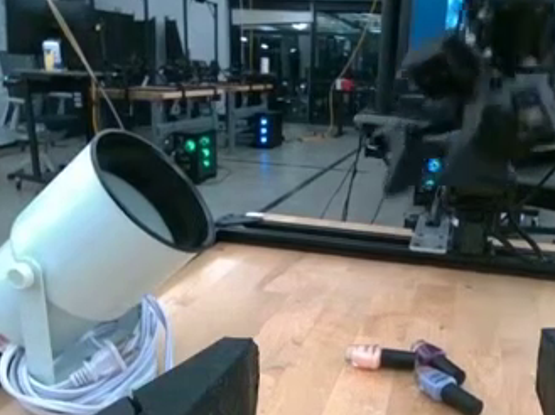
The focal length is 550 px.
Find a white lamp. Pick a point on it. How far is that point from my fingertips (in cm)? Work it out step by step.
Where the fingertips would meet: pixel (395, 347), depth: about 11.0 cm
White lamp: pixel (110, 230), depth: about 34.7 cm
Ahead = object depth - fingertip depth = 34.7 - 11.0 = 23.7 cm
Right of the fingertips: about -15.9 cm
Down from the fingertips: about -3.3 cm
Distance = sqrt(ahead^2 + right^2 + down^2) = sqrt(23.7^2 + (-15.9)^2 + (-3.3)^2) = 28.7 cm
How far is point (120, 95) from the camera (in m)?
4.36
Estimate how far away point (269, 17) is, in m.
5.17
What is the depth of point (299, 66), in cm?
528.9
